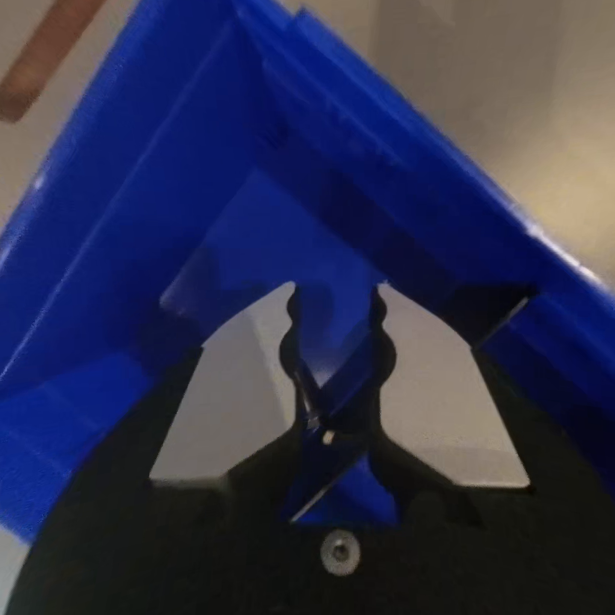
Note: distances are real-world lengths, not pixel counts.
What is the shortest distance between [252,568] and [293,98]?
15.7cm

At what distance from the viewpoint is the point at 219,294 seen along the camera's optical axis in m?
0.220

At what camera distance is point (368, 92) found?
9.5 cm

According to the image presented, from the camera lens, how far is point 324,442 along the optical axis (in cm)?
19.7

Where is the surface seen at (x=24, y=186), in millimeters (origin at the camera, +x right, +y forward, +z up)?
(-173, 230, 74)

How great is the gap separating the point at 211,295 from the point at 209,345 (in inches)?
5.08

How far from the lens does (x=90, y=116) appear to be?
0.106 m

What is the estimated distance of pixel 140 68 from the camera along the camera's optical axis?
0.106 metres

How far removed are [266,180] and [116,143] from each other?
93 millimetres

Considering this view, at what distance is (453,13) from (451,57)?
0.064 ft

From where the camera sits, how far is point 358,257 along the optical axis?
200mm

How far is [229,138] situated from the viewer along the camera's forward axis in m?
0.163

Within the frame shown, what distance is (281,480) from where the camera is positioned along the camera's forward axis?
0.241ft

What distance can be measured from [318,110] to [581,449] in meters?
0.235

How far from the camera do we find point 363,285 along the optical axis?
203mm

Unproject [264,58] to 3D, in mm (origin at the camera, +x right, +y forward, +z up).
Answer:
(-15, 132, 93)

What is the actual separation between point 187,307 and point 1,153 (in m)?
0.144

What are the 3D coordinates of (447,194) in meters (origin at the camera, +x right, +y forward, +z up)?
(0.047, 0.111, 0.037)
